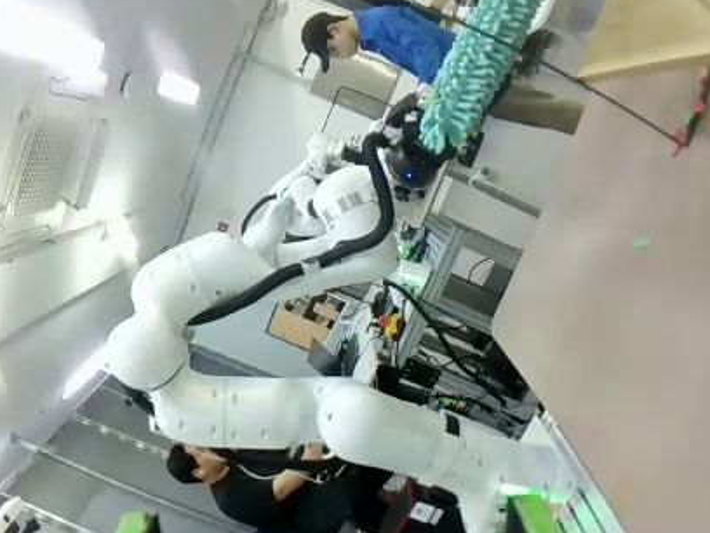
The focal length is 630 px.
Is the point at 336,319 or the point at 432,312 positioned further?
the point at 336,319

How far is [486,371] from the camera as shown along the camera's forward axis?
2.559 metres

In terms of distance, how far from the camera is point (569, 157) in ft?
3.429

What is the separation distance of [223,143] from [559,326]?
18.166 ft

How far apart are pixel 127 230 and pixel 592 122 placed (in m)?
4.113

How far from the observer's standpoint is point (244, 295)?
0.925 meters

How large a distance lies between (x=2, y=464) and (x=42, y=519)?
17.75 inches

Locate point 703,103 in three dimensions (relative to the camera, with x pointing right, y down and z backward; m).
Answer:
(0.416, -0.202, -0.654)

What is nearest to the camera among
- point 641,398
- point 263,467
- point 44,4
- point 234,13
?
point 641,398

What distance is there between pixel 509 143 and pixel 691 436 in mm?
3413

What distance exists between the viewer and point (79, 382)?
4.465 metres

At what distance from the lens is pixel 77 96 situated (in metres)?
2.966

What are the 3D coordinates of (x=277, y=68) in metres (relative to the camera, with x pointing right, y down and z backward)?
(-0.732, -1.963, -5.962)

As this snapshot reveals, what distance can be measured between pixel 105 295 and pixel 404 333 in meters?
3.054

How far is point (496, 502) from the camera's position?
2.956 feet

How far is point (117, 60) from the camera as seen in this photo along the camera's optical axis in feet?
10.848

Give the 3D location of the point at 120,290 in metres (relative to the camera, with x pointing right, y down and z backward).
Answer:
(-1.921, 0.168, -4.907)

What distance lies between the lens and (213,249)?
916 mm

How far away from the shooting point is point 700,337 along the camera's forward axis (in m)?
0.525

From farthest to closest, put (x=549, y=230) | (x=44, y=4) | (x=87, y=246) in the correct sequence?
1. (x=87, y=246)
2. (x=44, y=4)
3. (x=549, y=230)

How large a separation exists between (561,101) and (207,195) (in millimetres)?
4205

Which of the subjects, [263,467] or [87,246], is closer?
[263,467]

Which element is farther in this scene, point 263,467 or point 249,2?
point 249,2
